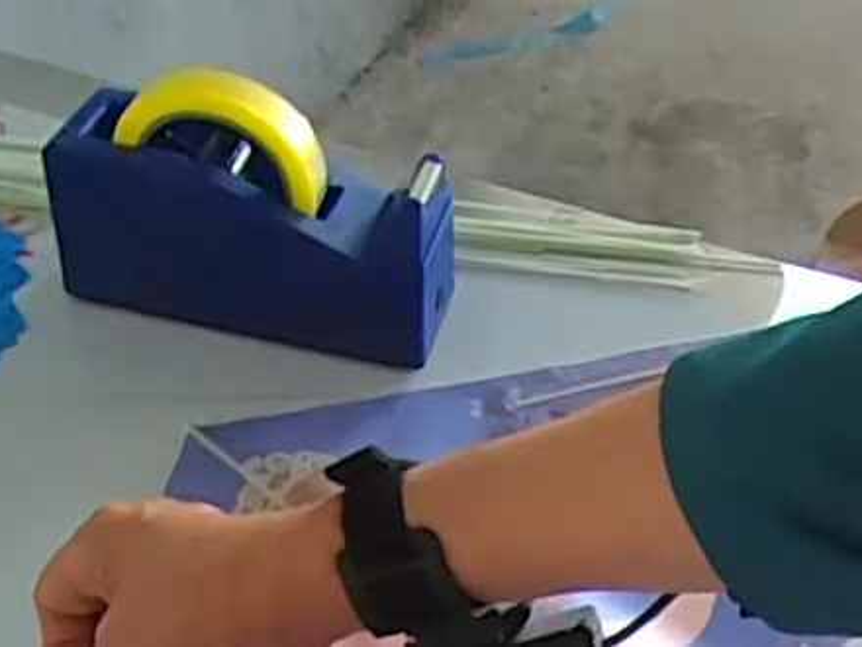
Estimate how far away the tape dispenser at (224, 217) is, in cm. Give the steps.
Opposite edges: (42, 160), (453, 251)
Actual size ≈ 21.2 cm
Apparent size = √((453 − 42)² + (251 − 160)²) = 421 px
Focal length ≈ 1120 px
Depth = focal length × actual size / apparent size = 1120 × 21.2 / 421 = 56.4 cm
